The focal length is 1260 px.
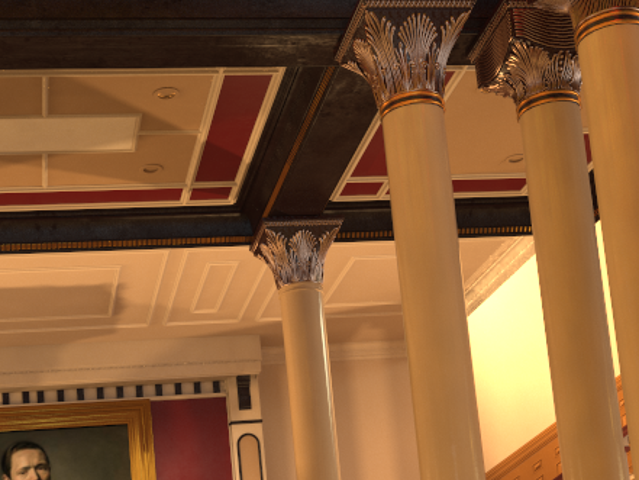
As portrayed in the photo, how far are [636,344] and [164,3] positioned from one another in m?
3.29

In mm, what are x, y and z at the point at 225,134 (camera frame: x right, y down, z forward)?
(-700, -741, 9484)

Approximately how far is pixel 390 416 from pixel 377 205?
5.10m

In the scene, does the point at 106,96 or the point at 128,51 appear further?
the point at 106,96

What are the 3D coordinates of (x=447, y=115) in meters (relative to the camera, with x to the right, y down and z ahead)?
(0.91, -0.87, 9.64)

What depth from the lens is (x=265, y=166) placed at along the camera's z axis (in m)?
9.92

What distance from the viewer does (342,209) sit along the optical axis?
36.0ft

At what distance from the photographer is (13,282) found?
12.2m

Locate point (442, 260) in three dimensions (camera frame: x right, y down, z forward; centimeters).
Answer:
(67, 12, 705)

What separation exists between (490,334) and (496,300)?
1.49ft

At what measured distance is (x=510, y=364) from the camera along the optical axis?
16052 millimetres

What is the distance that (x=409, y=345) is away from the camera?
6.99 meters

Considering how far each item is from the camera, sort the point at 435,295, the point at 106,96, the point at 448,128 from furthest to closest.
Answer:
the point at 448,128
the point at 106,96
the point at 435,295

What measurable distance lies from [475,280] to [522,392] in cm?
272

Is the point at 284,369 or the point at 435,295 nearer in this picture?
the point at 435,295

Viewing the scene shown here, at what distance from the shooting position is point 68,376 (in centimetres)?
1420

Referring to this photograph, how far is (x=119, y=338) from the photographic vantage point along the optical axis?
14.4 m

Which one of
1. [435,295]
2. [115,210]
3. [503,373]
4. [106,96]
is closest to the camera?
[435,295]

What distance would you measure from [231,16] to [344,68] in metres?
0.89

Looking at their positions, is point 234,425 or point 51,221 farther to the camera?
point 234,425

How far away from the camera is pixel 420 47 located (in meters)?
7.42

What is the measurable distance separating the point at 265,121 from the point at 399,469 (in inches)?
277

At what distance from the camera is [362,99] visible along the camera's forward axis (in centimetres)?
853
